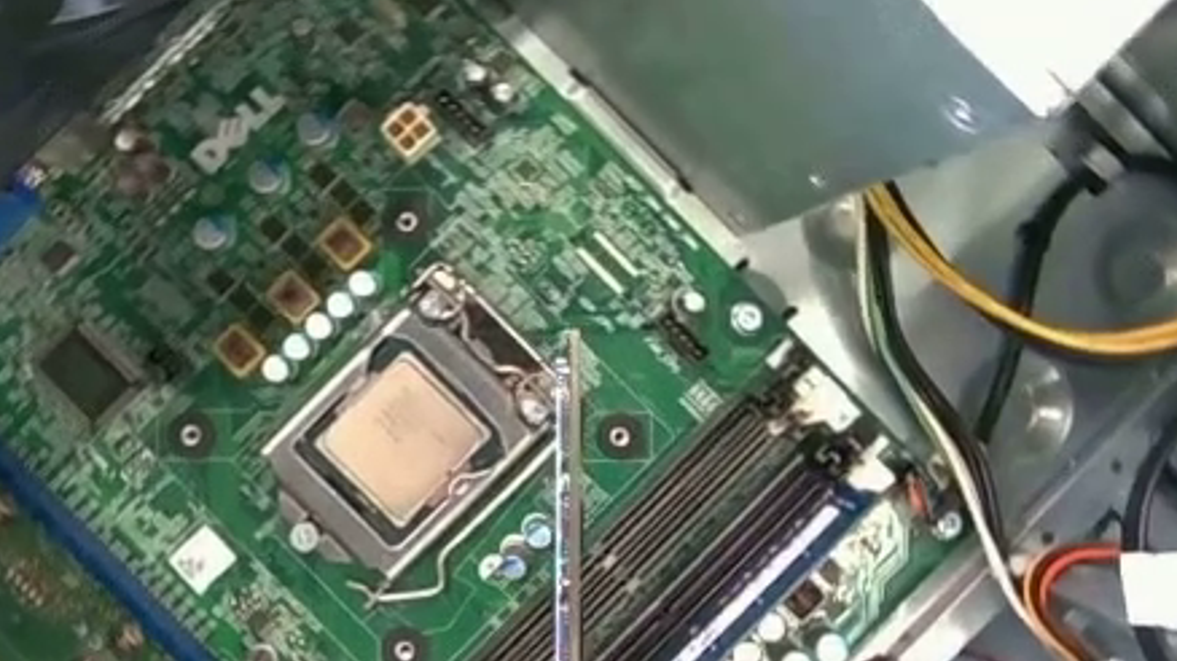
The CPU socket — how wide is it in reality?
Answer: 0.066 metres
Depth of the motherboard at 165,552 from the viewer?
Answer: 0.263 metres
Tell me the distance from the viewpoint to the CPU socket.
Answer: 0.259 metres
